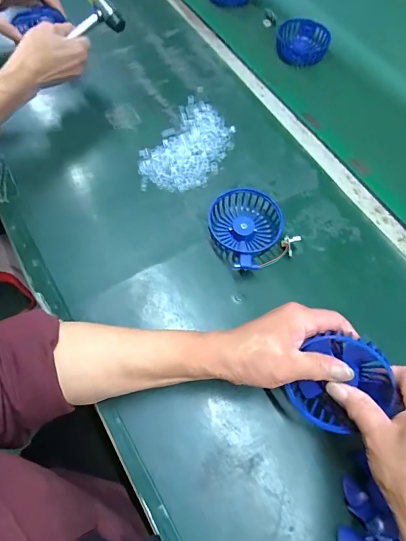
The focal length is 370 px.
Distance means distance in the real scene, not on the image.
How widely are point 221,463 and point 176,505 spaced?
0.056 meters

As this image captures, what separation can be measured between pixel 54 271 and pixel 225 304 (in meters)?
0.212

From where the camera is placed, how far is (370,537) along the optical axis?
34.1 cm

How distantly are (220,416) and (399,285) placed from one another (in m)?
0.265

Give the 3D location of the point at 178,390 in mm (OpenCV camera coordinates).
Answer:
(-26, 127, 394)

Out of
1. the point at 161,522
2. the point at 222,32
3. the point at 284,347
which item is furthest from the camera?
the point at 222,32

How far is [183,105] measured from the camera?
566mm

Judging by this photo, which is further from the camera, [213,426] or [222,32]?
[222,32]

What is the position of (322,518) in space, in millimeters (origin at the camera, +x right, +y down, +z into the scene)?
(113, 235, 351)

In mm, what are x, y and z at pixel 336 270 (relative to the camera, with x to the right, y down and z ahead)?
(168, 0, 466)

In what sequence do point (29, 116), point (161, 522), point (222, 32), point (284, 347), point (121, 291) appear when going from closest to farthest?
point (284, 347) → point (161, 522) → point (121, 291) → point (29, 116) → point (222, 32)

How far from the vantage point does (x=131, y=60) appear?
2.031ft

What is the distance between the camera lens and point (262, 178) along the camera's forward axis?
0.516m

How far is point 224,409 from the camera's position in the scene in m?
0.389

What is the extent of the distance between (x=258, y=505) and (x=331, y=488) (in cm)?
7.3

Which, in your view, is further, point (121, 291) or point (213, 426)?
point (121, 291)

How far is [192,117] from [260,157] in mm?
120

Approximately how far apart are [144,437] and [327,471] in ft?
0.605

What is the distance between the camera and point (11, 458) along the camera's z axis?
268 millimetres

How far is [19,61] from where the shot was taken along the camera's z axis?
46.3 centimetres

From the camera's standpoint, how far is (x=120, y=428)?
0.377 m

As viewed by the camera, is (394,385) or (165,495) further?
(165,495)

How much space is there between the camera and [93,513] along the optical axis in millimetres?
291
